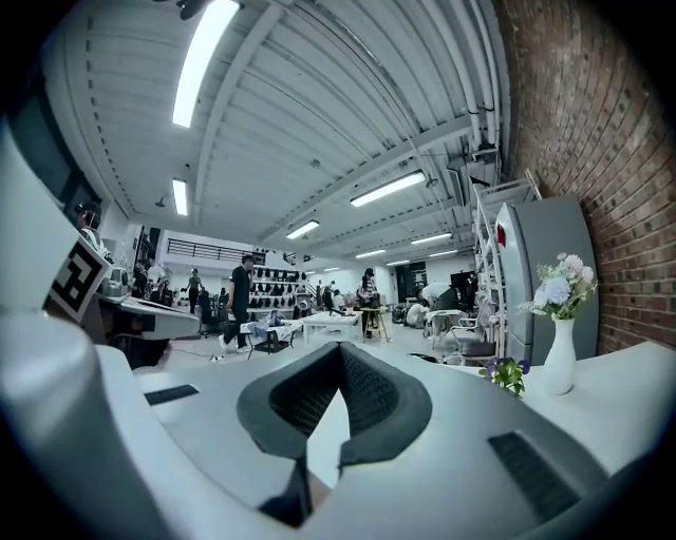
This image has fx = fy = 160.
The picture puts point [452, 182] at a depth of 2.05 metres.
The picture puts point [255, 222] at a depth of 3.79 metres.
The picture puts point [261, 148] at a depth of 1.69 metres.
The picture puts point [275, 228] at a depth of 4.00 metres.
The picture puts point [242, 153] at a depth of 1.71 metres.
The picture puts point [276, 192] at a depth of 2.70 metres.
